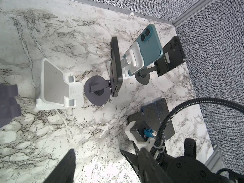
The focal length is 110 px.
**How far apart are the jaw tips and the black phone located at x=174, y=54 in cm? Number only.**
32.5

**What's the left-right separation from the fingertips to the empty white stand located at x=58, y=87 in cm? Number only. Positive means right.**
-8.5

**Along the line the hand is pointing, how far ahead of the fingertips does the empty white stand located at x=58, y=87 lie in cm? Number only.**
12.3

